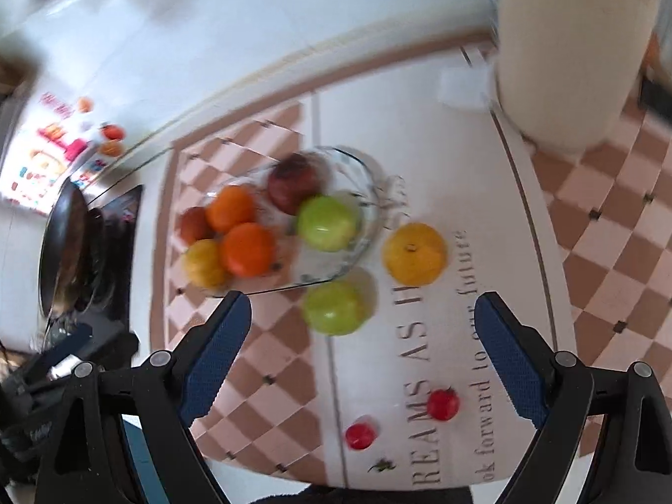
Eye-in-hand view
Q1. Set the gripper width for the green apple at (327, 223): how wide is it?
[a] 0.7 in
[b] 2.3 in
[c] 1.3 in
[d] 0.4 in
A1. b

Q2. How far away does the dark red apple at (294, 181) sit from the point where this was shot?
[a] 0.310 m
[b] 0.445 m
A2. a

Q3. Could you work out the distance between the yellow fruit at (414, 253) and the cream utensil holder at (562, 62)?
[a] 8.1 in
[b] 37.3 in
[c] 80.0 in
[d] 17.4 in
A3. a

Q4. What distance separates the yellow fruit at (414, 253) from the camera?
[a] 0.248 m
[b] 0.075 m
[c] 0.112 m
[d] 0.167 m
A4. a

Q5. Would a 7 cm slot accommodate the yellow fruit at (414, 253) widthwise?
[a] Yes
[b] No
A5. a

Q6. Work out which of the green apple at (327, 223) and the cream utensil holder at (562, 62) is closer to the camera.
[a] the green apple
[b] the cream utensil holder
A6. b

